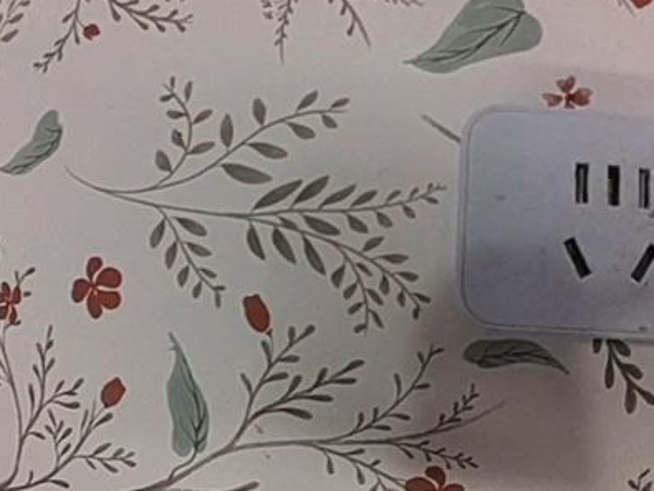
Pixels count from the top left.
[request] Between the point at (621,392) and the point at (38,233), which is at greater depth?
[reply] The point at (38,233)
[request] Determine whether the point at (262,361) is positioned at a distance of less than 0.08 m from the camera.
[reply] No
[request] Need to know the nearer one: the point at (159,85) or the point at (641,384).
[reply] The point at (641,384)
